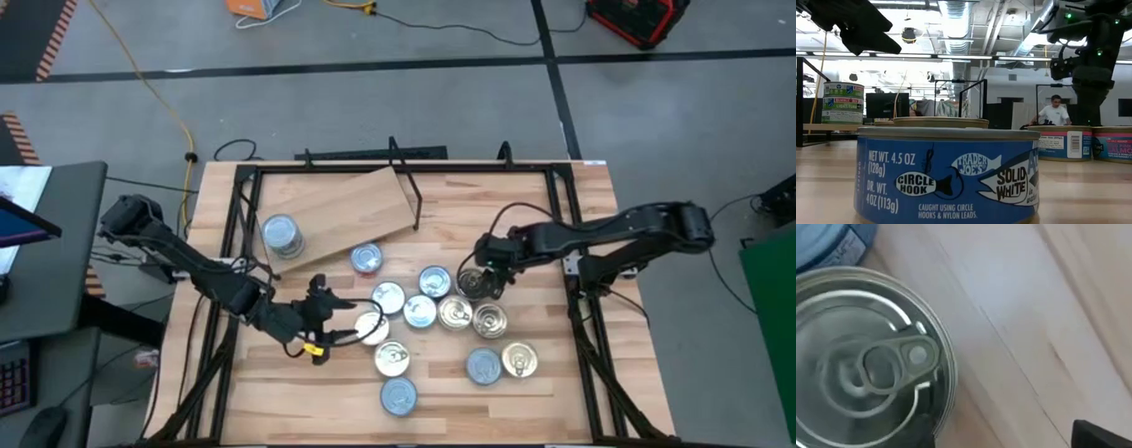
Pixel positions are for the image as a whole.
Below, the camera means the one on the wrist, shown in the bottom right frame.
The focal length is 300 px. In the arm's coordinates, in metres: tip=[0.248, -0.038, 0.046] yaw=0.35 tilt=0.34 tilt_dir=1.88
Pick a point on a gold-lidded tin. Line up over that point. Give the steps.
Gold-lidded tin: at (846, 365)
Going straight down, the gripper lands at: (995, 412)
Error right in the picture ≈ -0.064 m
Error up in the picture ≈ 0.024 m
Picture right, in the arm's axes = (cos(yaw), sin(yaw)) = (cos(0.35), sin(0.35)) = (0.939, 0.343)
Picture up, in the arm's axes = (-sin(yaw), cos(yaw)) = (-0.343, 0.939)
Move = error right × picture right + error up × picture up = -0.064 × (0.939, 0.343) + 0.024 × (-0.343, 0.939) = (-0.068, 0.001) m
New position = tip + move = (0.248, -0.038) + (-0.068, 0.001) = (0.180, -0.037) m
Length of the move = √((-0.068)² + 0.001²) = 0.068 m
Lined up before moving (within 0.02 m)? 0.068 ≥ 0.02, so no
